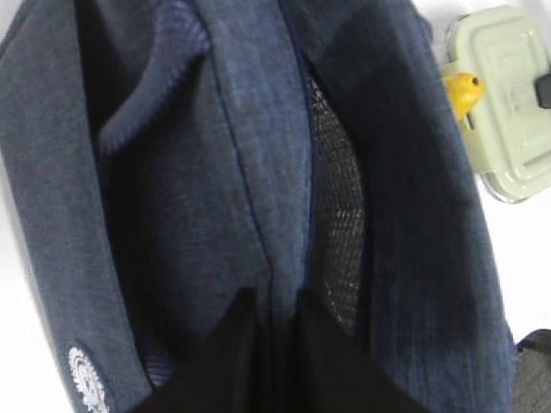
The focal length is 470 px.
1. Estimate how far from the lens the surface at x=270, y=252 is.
104 mm
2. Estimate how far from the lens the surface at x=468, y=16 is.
387 mm
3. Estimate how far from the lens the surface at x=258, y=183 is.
105 mm
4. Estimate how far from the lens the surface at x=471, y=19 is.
385 mm
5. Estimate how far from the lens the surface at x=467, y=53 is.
375 mm
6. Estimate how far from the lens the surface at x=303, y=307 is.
105 mm
